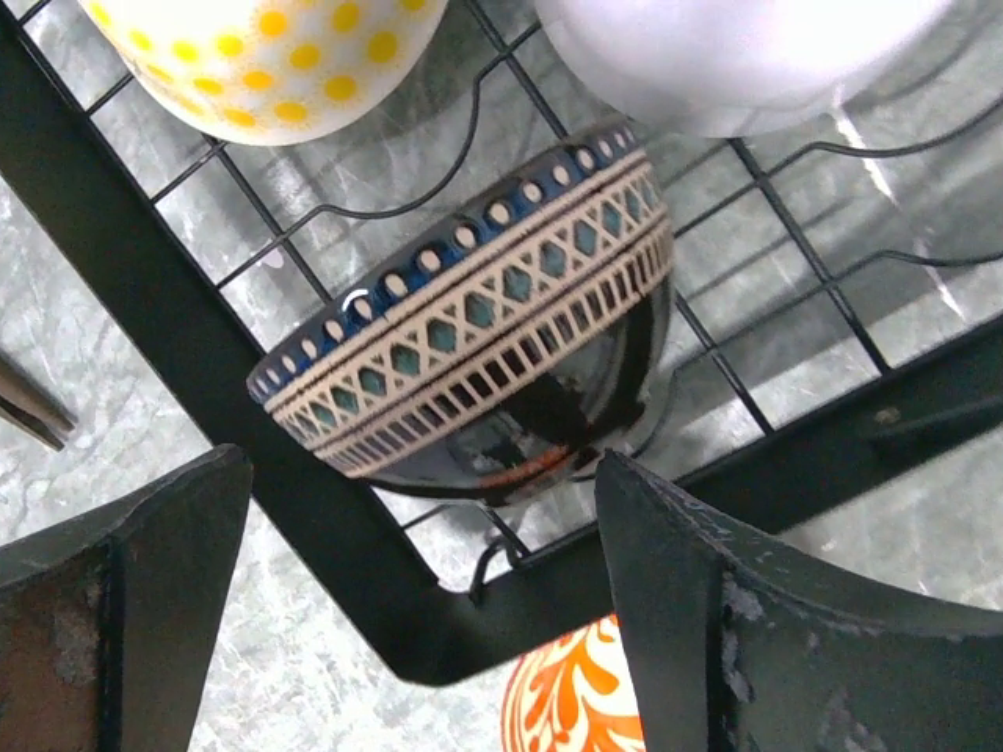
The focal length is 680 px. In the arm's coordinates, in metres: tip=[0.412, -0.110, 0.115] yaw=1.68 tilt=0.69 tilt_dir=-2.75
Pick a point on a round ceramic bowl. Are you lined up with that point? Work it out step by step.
Round ceramic bowl: at (456, 384)
Spot straight below the gripper: (420, 459)
Gap right in the image: about 0.012 m
Gap up in the image: about 0.022 m
Image right, in the arm's axes = (cos(yaw), sin(yaw)) = (cos(1.68), sin(1.68)) = (-0.109, 0.994)
Image up, in the arm's axes = (-sin(yaw), cos(yaw)) = (-0.994, -0.109)
Move = gap right * image right + gap up * image up = 0.012 * (-0.109, 0.994) + 0.022 * (-0.994, -0.109) = (-0.023, 0.010) m
Target = tip + move = (0.412, -0.110) + (-0.023, 0.010) = (0.389, -0.100) m
Length of the move = sqrt((-0.023)^2 + 0.010^2) = 0.025 m
Lined up (within 0.02 m)? 0.025 >= 0.02, so no
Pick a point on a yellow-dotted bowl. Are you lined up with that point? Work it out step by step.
Yellow-dotted bowl: at (267, 69)
Spot straight below the gripper: (420, 459)
Gap right in the image: about -0.052 m
Gap up in the image: about 0.089 m
Image right, in the arm's axes = (cos(yaw), sin(yaw)) = (cos(1.68), sin(1.68)) = (-0.109, 0.994)
Image up, in the arm's axes = (-sin(yaw), cos(yaw)) = (-0.994, -0.109)
Move = gap right * image right + gap up * image up = -0.052 * (-0.109, 0.994) + 0.089 * (-0.994, -0.109) = (-0.083, -0.061) m
Target = tip + move = (0.412, -0.110) + (-0.083, -0.061) = (0.329, -0.171) m
Length of the move = sqrt((-0.083)^2 + (-0.061)^2) = 0.103 m
Lined up (within 0.02 m)? 0.103 >= 0.02, so no
